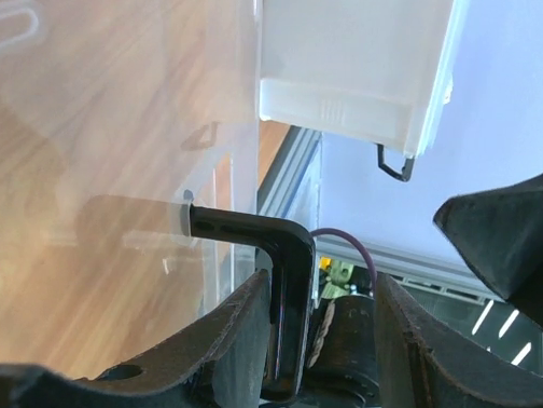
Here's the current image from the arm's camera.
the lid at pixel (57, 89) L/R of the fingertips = left
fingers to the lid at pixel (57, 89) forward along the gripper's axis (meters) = 0.053
